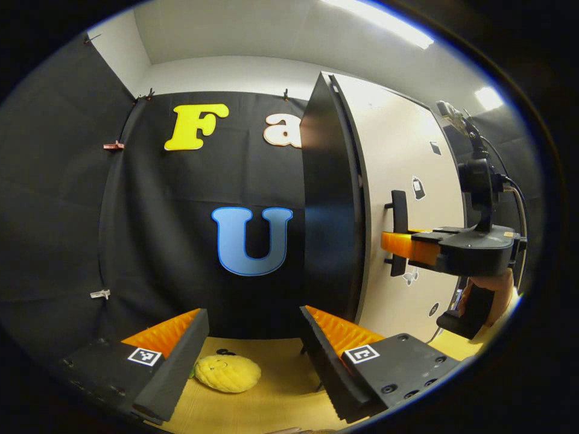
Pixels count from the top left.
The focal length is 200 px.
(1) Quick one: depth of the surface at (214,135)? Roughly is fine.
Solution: It's about 74 centimetres away.
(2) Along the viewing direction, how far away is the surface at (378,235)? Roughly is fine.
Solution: Roughly 31 centimetres.
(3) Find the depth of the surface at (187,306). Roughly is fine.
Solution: Roughly 63 centimetres from the viewpoint.
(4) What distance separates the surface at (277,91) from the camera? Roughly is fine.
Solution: I'd say 93 centimetres.
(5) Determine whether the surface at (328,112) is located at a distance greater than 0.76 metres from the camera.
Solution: no
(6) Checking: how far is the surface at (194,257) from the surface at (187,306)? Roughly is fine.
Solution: About 25 centimetres apart.
